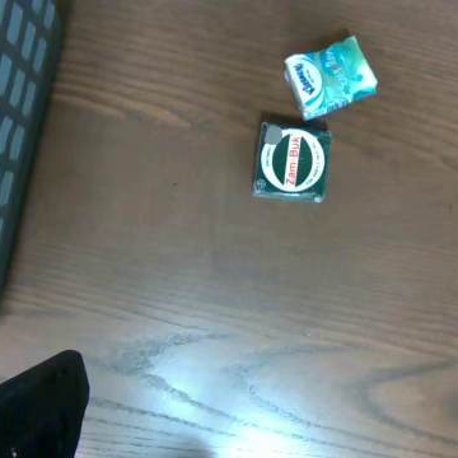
The mint wipes pack seen at (328, 75) is approximately 2.7 inches in width.
The estimated depth of the mint wipes pack seen at (328, 75) from the camera is 14.0 inches.
